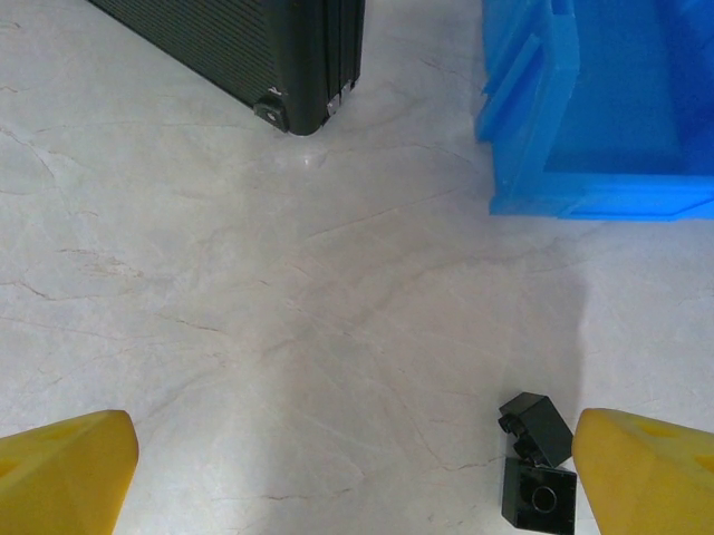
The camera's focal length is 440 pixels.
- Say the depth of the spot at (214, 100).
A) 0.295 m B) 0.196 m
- A
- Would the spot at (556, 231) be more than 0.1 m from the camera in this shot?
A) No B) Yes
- B
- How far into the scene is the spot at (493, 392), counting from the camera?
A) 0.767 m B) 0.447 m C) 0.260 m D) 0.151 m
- C
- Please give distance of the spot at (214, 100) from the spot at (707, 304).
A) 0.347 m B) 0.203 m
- A
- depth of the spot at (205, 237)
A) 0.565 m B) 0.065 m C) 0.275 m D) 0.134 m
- C
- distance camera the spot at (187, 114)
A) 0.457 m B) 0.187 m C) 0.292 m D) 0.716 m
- C
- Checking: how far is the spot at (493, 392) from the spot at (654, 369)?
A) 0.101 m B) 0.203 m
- A
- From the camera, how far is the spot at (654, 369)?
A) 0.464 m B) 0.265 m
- B
